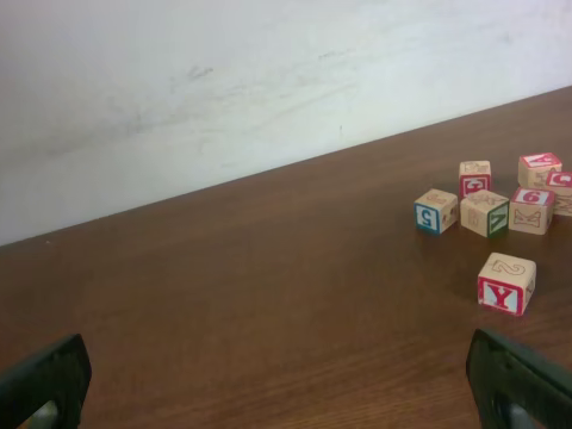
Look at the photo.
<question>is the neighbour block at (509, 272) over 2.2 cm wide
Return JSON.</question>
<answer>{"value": true}</answer>
